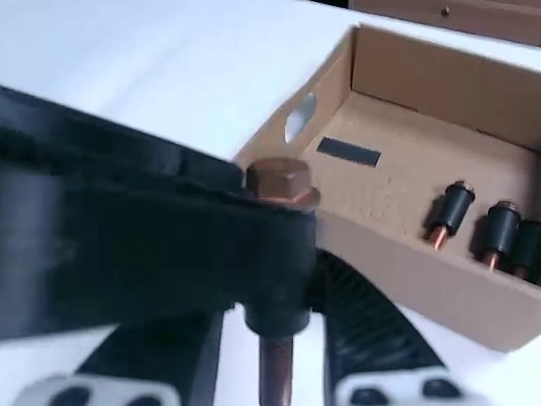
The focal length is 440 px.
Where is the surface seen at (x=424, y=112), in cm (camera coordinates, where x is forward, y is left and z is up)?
(36.7, -13.1, 7.7)

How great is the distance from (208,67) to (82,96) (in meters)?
0.119

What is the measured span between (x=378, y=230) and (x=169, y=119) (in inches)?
9.16

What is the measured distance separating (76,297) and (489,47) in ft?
1.584

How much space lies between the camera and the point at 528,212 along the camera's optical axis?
30.5 cm

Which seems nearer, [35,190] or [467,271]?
[35,190]

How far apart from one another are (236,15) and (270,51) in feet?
0.278

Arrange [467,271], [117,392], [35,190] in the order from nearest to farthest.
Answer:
[35,190] < [117,392] < [467,271]

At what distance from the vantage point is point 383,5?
1.262 metres

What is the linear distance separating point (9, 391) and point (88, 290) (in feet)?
0.779

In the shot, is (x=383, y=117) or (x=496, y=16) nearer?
(x=383, y=117)

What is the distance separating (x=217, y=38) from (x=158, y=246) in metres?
0.437

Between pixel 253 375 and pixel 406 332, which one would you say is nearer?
pixel 406 332

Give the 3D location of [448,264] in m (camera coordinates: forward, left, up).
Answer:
(0.220, -0.090, -0.031)

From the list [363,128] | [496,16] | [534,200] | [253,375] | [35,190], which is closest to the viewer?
[35,190]

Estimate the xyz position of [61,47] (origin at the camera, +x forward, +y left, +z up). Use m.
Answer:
(0.471, 0.218, 0.162)

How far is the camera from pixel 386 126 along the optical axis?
1.202ft

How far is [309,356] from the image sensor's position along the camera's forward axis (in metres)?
0.253

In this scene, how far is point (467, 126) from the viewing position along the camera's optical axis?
35.5 centimetres

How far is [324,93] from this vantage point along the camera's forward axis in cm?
35.4

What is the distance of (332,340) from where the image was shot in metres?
0.095

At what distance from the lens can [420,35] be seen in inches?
17.97

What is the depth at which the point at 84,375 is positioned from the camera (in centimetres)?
8.4
